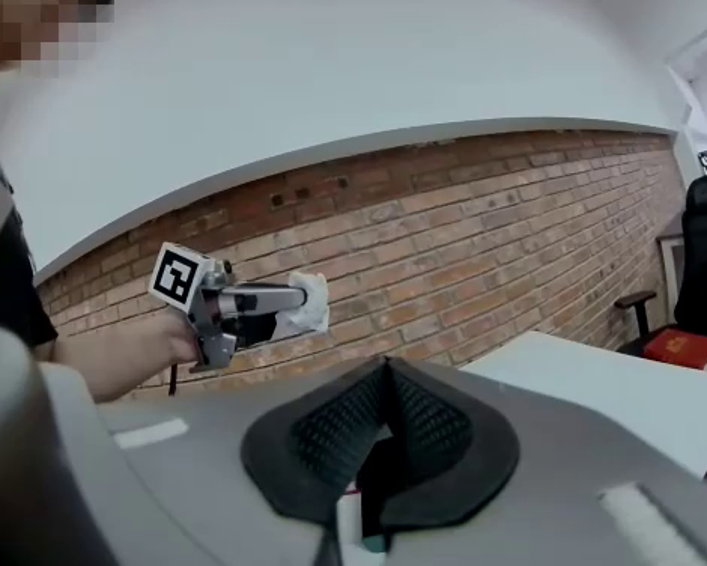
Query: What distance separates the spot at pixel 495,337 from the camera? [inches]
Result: 24.9
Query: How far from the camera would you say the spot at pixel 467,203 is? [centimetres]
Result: 61.4
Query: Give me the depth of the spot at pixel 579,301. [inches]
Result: 24.7
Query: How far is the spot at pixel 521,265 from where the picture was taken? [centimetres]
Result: 62.3
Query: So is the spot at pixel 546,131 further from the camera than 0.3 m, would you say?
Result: Yes
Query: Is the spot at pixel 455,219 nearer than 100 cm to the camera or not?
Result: Yes
